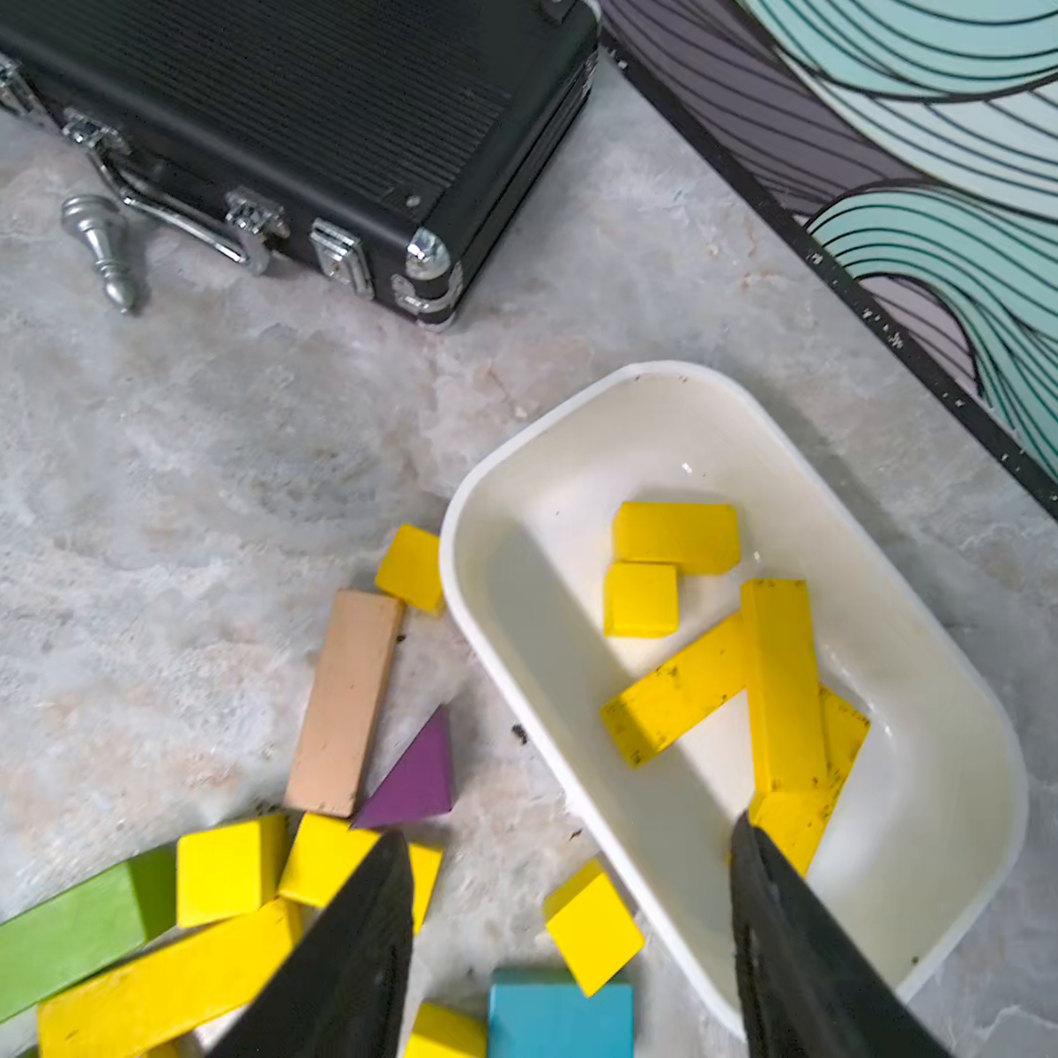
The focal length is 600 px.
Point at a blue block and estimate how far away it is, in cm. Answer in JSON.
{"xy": [547, 1023], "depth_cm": 24.2}
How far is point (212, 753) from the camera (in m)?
0.266
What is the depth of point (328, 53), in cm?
31.4
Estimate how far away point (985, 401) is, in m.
0.392
